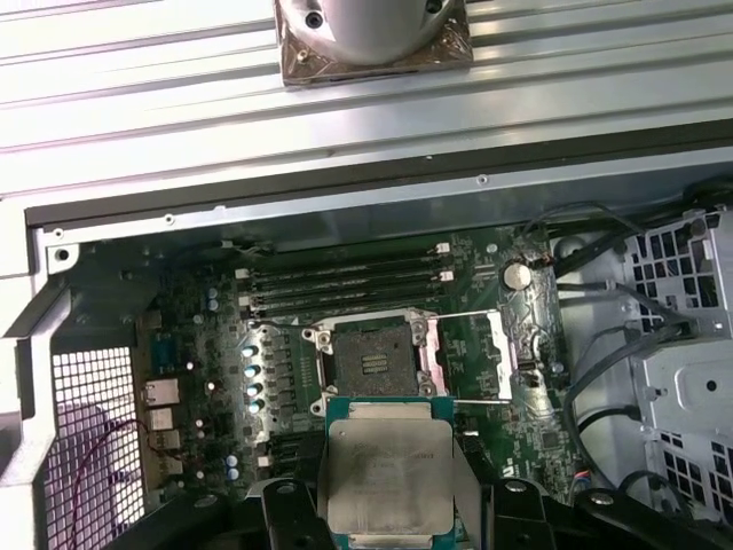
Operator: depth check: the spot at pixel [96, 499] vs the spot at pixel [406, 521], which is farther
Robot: Of the spot at pixel [96, 499] and the spot at pixel [406, 521], the one sitting further away is the spot at pixel [96, 499].
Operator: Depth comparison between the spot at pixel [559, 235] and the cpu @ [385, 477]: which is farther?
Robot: As for the spot at pixel [559, 235] and the cpu @ [385, 477], the farther away is the spot at pixel [559, 235].
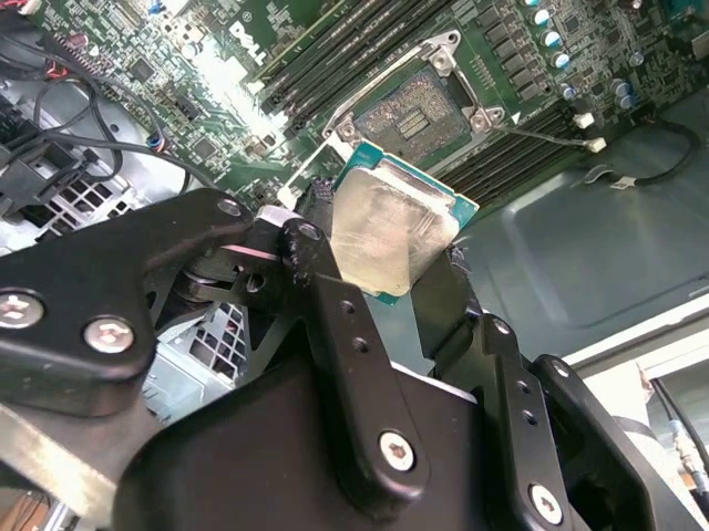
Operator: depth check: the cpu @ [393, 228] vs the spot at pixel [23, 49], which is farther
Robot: Of the cpu @ [393, 228] and the spot at pixel [23, 49], the one sitting further away is the spot at pixel [23, 49].
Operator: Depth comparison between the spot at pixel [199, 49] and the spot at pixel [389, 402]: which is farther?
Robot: As for the spot at pixel [199, 49] and the spot at pixel [389, 402], the farther away is the spot at pixel [199, 49].
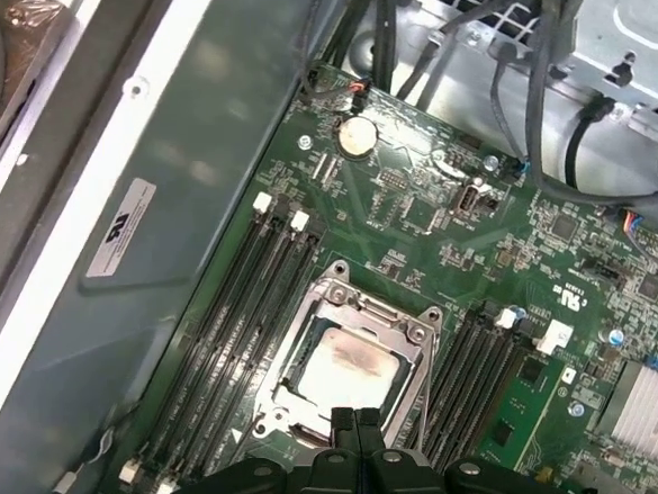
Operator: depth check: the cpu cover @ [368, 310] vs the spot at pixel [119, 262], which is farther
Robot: Of the cpu cover @ [368, 310] and the spot at pixel [119, 262], the one sitting further away is the cpu cover @ [368, 310].
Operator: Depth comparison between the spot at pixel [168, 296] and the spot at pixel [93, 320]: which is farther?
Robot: As for the spot at pixel [168, 296] and the spot at pixel [93, 320], the farther away is the spot at pixel [168, 296].
